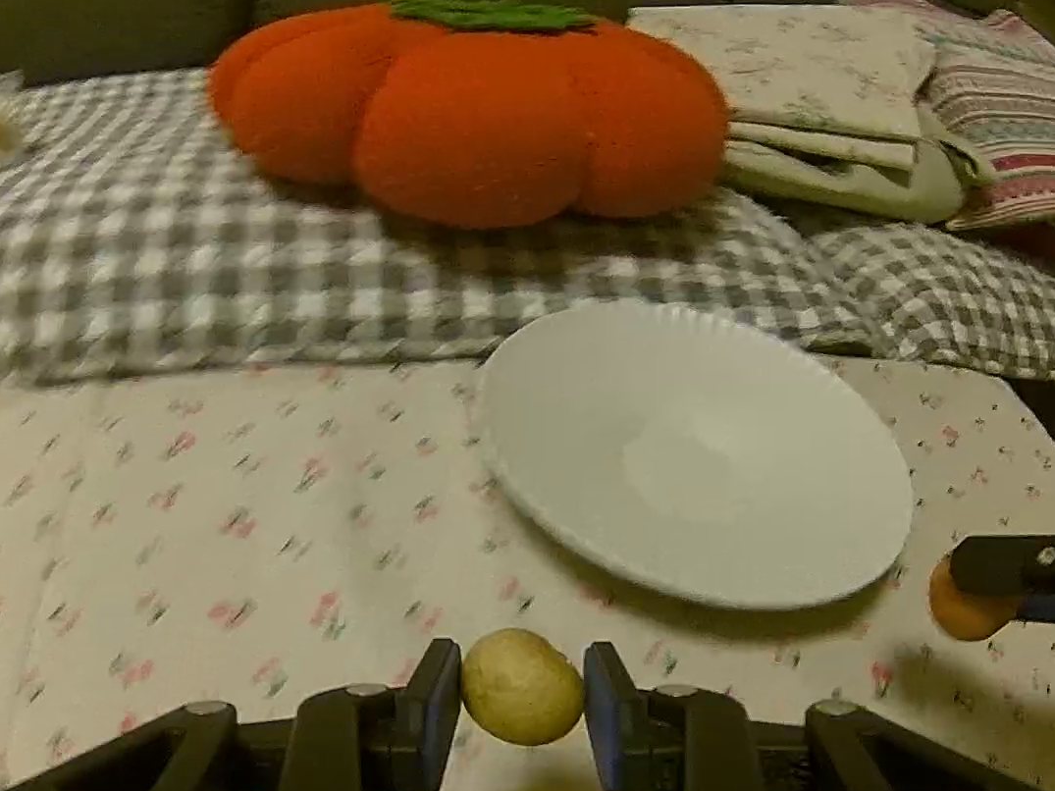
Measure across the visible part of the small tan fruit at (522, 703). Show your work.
True span ≈ 2.4 cm
Edge pixels: (522, 629), (522, 746)
Span in the image = 746 - 629 = 117 px
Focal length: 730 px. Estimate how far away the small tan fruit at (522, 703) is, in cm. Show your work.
Depth = focal length × true span / span in the image = 730 × 2.4 / 117 = 15.0 cm
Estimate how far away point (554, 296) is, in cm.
41.5
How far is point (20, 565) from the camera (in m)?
0.268
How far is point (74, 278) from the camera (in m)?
0.346
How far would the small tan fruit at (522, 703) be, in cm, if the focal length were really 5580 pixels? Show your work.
Depth = focal length × true span / span in the image = 5580 × 2.4 / 117 = 114.5 cm
